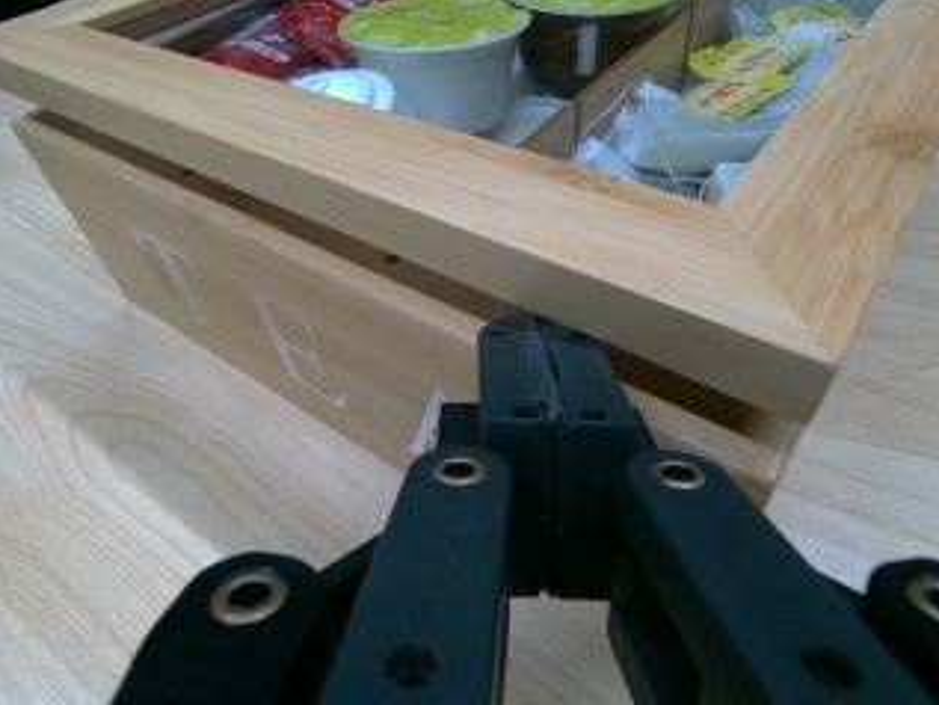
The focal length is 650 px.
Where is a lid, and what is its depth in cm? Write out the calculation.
Pixel: (481, 25)
Opposite edges: (342, 22), (528, 22)
Size in the image = 528 - 342 = 186 px
Real size ≈ 5.2 cm
Distance = focal length × real size / size in the image = 650 × 5.2 / 186 = 18.2 cm
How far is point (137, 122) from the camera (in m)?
0.136
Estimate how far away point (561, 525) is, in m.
0.080
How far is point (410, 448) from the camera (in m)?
0.167
